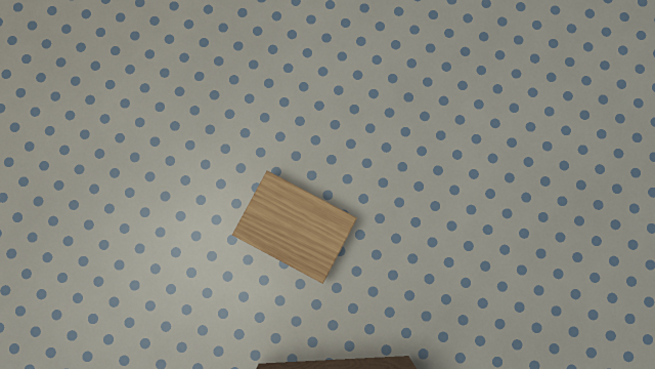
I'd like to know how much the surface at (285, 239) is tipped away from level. 0°
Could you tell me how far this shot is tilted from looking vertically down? 5°
